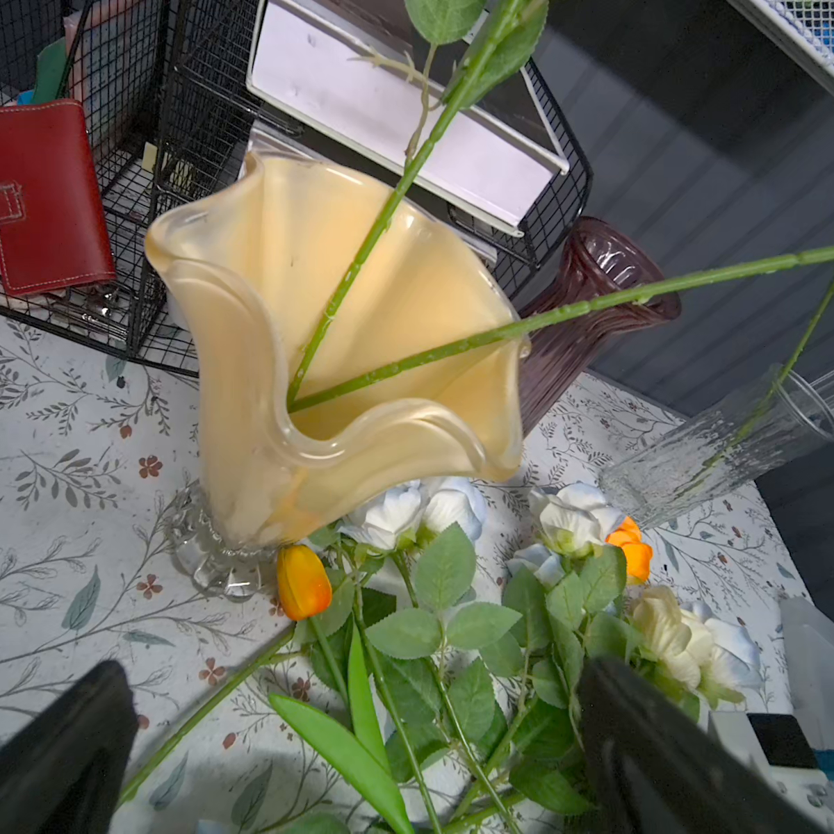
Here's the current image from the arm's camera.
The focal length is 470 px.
- which is further from the gripper's fingertips, the creamy-yellow vase @ [252, 250] or the orange bud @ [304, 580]? give the object's name.
= orange bud
- Which direction, right or left, would a robot push the dark purple vase @ [558, 363] to get it to the orange bud?
= left
- Which way in the image, up or down, should the robot move the dark purple vase @ [558, 363] to put it at the orange bud?
= down
- To get to the dark purple vase @ [558, 363], which way along the depth axis does the creamy-yellow vase @ [252, 250] move, closer to the camera or farther from it?
= farther
